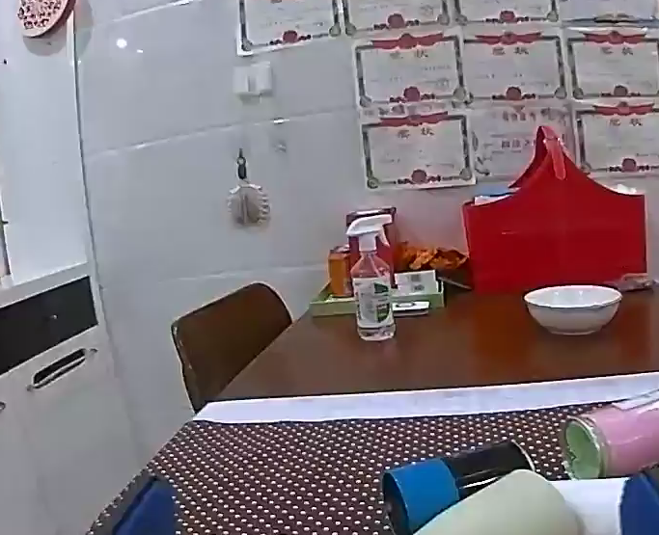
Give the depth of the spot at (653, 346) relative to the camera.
Around 2.6 ft.
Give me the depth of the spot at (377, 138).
Around 4.9 ft.
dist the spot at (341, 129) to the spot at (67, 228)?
Around 2.9 ft.
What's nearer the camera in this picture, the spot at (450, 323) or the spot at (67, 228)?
The spot at (450, 323).
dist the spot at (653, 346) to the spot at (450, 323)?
Around 1.3 ft.
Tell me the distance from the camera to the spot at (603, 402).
Around 2.1 ft.
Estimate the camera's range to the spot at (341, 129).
Around 5.0 ft.
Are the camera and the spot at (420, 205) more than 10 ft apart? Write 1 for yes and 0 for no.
0
